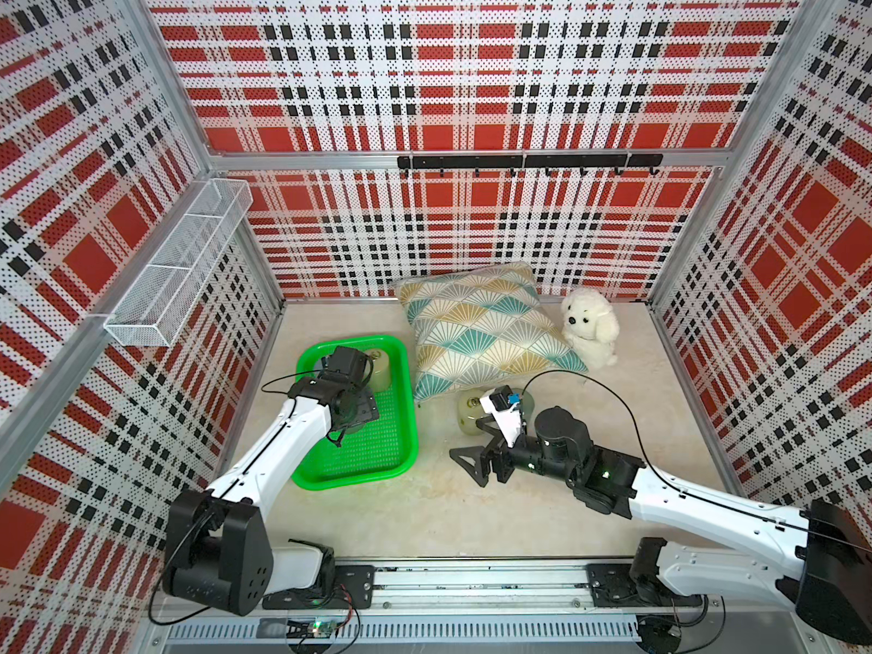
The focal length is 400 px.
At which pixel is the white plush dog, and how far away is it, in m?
(590, 322), 0.937 m
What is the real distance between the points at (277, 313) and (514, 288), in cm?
74.5
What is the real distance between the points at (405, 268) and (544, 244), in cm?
41.9
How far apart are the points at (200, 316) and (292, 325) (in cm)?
29.6
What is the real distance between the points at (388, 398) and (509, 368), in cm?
32.0
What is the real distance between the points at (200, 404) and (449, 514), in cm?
61.0
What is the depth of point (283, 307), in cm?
126.0
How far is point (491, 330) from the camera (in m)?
0.95
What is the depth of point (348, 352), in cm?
67.8
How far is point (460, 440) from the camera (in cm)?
95.1
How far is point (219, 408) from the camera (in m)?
0.98
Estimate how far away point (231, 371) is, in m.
1.04
